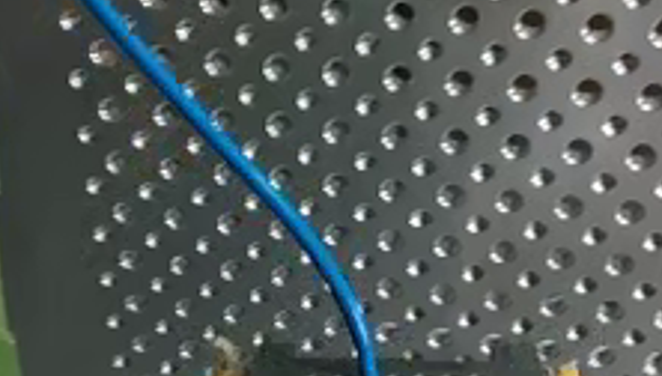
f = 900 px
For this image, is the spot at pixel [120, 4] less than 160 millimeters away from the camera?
No
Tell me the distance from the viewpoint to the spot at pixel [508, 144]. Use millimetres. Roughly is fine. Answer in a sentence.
In camera coordinates, the spot at pixel [508, 144] has a depth of 301 millimeters.
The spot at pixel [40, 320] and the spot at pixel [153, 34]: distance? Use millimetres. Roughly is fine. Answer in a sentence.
In the real scene, the spot at pixel [40, 320] and the spot at pixel [153, 34] are separated by 137 millimeters, point to point.
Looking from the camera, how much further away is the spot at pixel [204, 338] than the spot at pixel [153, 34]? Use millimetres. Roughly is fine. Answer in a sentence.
Seen from the camera, the spot at pixel [204, 338] lies further off than the spot at pixel [153, 34] by about 52 millimeters.
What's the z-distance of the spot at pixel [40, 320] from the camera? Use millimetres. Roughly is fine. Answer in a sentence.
The camera depth at the spot at pixel [40, 320] is 372 millimeters.
